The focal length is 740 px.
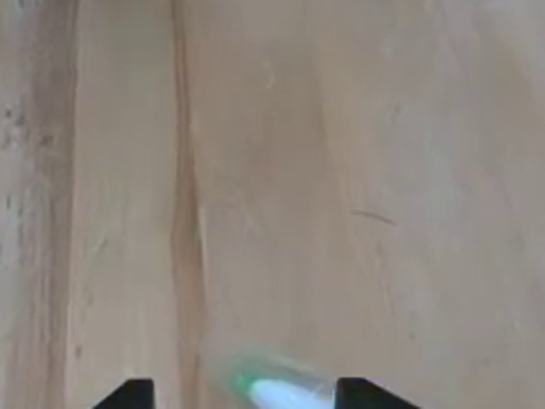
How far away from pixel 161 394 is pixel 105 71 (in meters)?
0.14

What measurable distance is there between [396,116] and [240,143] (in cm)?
5.2

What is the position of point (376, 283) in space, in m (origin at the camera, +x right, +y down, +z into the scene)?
(0.029, 0.023, 0.214)

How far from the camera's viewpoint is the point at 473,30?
25.8cm

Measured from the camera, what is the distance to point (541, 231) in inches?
8.33

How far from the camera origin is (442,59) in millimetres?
255

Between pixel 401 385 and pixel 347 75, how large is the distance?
11.3cm

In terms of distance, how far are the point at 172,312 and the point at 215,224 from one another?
33mm

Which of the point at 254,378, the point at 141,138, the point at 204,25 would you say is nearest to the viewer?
the point at 254,378

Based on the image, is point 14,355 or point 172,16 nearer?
point 14,355

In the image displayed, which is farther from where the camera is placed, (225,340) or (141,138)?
(141,138)

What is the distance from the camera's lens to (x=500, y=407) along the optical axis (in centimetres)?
18.7

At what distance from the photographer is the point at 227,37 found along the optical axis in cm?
28.7

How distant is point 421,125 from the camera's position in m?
0.24

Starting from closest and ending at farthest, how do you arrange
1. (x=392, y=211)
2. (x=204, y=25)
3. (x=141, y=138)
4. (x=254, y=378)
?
(x=254, y=378) < (x=392, y=211) < (x=141, y=138) < (x=204, y=25)

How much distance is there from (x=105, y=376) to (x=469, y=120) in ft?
0.45

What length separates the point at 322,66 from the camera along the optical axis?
0.874 ft

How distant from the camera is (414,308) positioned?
0.21m

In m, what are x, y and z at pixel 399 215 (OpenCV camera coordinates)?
(0.037, 0.004, 0.225)

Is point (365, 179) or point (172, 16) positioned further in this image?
point (172, 16)

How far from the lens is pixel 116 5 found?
1.034 ft

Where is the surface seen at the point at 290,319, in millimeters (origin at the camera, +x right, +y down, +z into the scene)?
(5, 34, 213)
